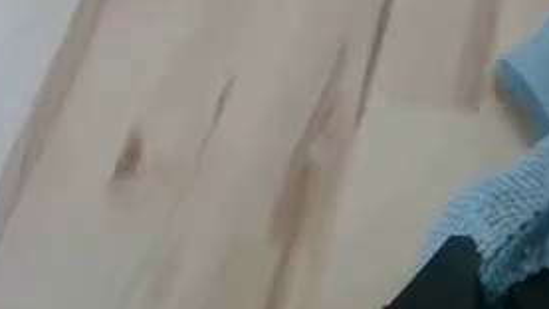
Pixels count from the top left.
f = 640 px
Between the point at 534,224 and the point at 429,12, the more distant from the lens is the point at 429,12.
The distance from the camera to the point at 74,308 is 24.3 centimeters.
As far as I can tell, the point at 24,226 is 26.0 centimeters from the camera.
Relative to the camera, the point at 306,195 sits at a depth of 23.7 centimeters.
A string stretched from the point at 306,195 to the point at 226,123 would measure 4.3 centimeters.
